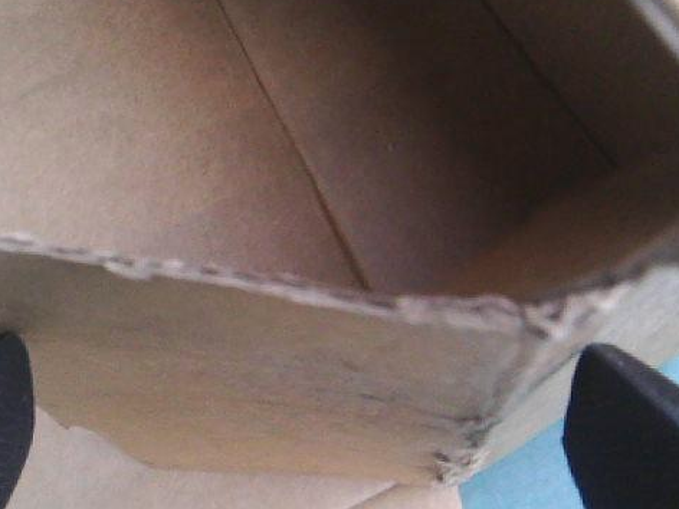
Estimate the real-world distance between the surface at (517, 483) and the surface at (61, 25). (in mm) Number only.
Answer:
262
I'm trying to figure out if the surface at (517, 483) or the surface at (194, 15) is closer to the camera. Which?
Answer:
surface at (517, 483)
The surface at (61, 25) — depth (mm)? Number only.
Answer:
307
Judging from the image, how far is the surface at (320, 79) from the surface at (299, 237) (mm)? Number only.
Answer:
73
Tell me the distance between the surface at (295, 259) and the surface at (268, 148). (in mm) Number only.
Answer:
50
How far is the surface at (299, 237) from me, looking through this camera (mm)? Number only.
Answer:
272
